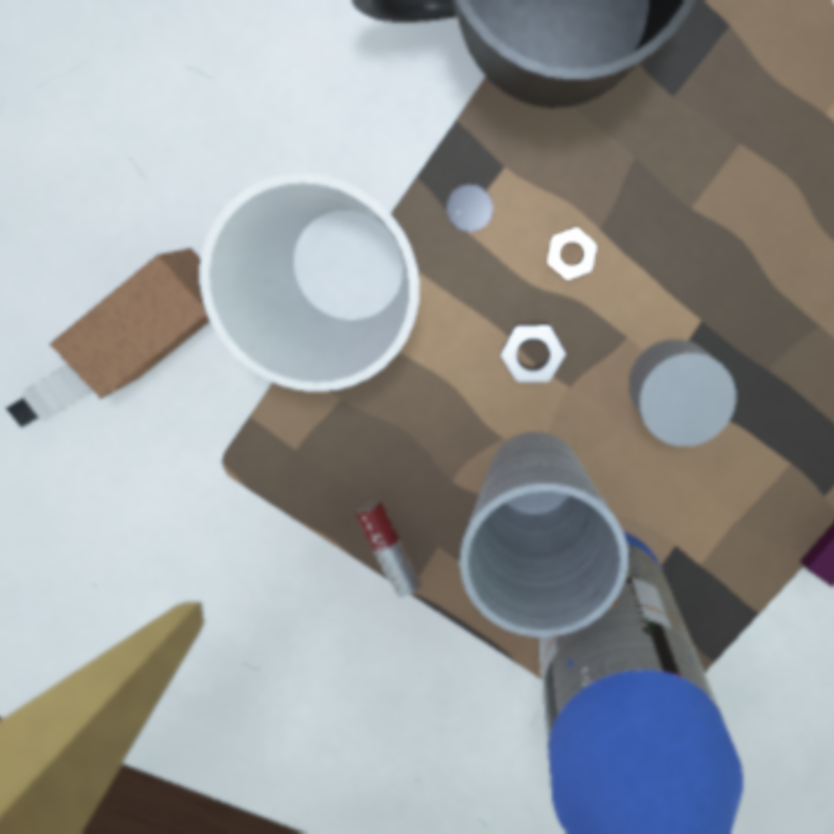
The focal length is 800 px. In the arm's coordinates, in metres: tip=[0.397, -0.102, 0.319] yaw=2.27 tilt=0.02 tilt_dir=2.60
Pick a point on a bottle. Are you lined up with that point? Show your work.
Bottle: pixel (635, 719)
Where the gripper would land: (509, 341)
Error right in the picture ~ 0.039 m
Error up in the picture ~ -0.104 m
Picture right, in the arm's axes = (cos(yaw), sin(yaw)) = (cos(2.27), sin(2.27)) = (-0.644, 0.765)
Picture up, in the arm's axes = (-sin(yaw), cos(yaw)) = (-0.765, -0.644)
Move = error right * picture right + error up * picture up = 0.039 * (-0.644, 0.765) + (-0.104) * (-0.765, -0.644) = (0.054, 0.097) m
Target = tip + move = (0.397, -0.102) + (0.054, 0.097) = (0.451, -0.005) m
Length of the move = sqrt(0.054**2 + 0.097**2) = 0.111 m
Lined up (within 0.02 m)? 0.111 >= 0.02, so no
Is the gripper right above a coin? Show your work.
Coin: pixel (469, 207)
Where the gripper would land: (509, 341)
Error right in the picture ~ -0.019 m
Error up in the picture ~ 0.060 m
Picture right, in the arm's axes = (cos(yaw), sin(yaw)) = (cos(2.27), sin(2.27)) = (-0.644, 0.765)
Picture up, in the arm's axes = (-sin(yaw), cos(yaw)) = (-0.765, -0.644)
Move = error right * picture right + error up * picture up = -0.019 * (-0.644, 0.765) + 0.060 * (-0.765, -0.644) = (-0.034, -0.053) m
Target = tip + move = (0.397, -0.102) + (-0.034, -0.053) = (0.363, -0.155) m
Length of the move = sqrt((-0.034)**2 + (-0.053)**2) = 0.063 m
Lined up (within 0.02 m)? 0.063 >= 0.02, so no
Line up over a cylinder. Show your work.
Cylinder: pixel (682, 392)
Where the gripper would land: (509, 341)
Error right in the picture ~ 0.077 m
Error up in the picture ~ -0.020 m
Picture right, in the arm's axes = (cos(yaw), sin(yaw)) = (cos(2.27), sin(2.27)) = (-0.644, 0.765)
Picture up, in the arm's axes = (-sin(yaw), cos(yaw)) = (-0.765, -0.644)
Move = error right * picture right + error up * picture up = 0.077 * (-0.644, 0.765) + (-0.020) * (-0.765, -0.644) = (-0.034, 0.072) m
Target = tip + move = (0.397, -0.102) + (-0.034, 0.072) = (0.363, -0.030) m
Length of the move = sqrt((-0.034)**2 + 0.072**2) = 0.080 m
Lined up to begin with (within 0.02 m)? 0.080 >= 0.02, so no
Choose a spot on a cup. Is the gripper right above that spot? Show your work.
Cup: pixel (543, 540)
Where the gripper would land: (509, 341)
Error right in the picture ~ 0.014 m
Error up in the picture ~ -0.093 m
Picture right, in the arm's axes = (cos(yaw), sin(yaw)) = (cos(2.27), sin(2.27)) = (-0.644, 0.765)
Picture up, in the arm's axes = (-sin(yaw), cos(yaw)) = (-0.765, -0.644)
Move = error right * picture right + error up * picture up = 0.014 * (-0.644, 0.765) + (-0.093) * (-0.765, -0.644) = (0.062, 0.071) m
Target = tip + move = (0.397, -0.102) + (0.062, 0.071) = (0.459, -0.031) m
Length of the move = sqrt(0.062**2 + 0.071**2) = 0.094 m
Lined up (within 0.02 m)? 0.094 >= 0.02, so no
